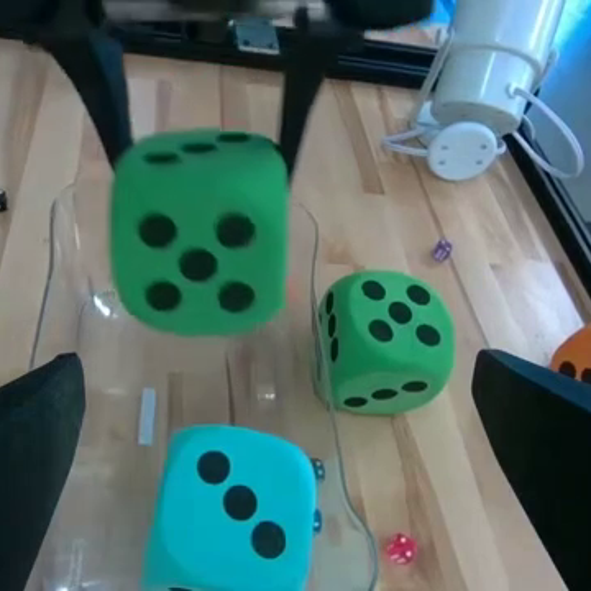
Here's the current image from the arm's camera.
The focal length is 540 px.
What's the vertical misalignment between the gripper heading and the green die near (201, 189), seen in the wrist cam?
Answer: Estimate: 1.9 cm up.
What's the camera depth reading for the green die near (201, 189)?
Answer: 21.8 cm.
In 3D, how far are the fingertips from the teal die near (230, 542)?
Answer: Approximately 17.2 cm.
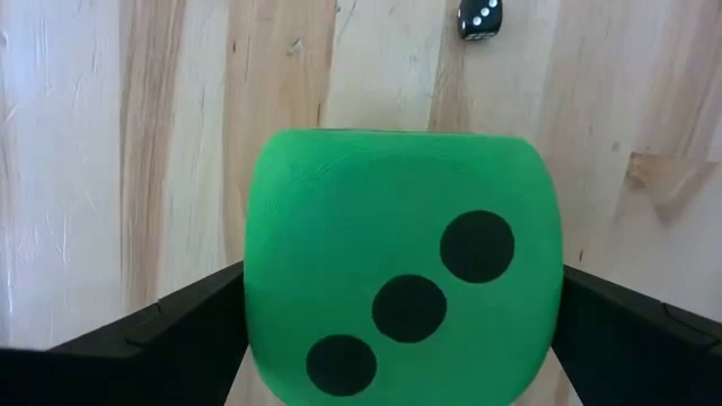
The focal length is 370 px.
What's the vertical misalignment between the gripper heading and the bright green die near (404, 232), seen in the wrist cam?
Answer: Estimate: 2.3 cm up.
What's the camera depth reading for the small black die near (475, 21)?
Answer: 13.6 cm.
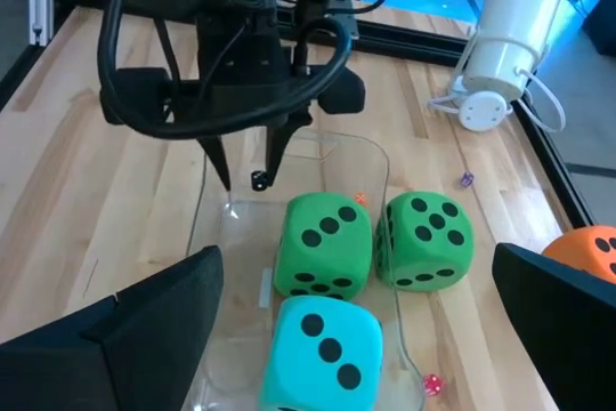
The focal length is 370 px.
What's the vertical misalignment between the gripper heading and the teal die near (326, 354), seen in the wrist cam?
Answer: Estimate: 13.3 cm down.
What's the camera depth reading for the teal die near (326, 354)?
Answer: 26.0 cm.
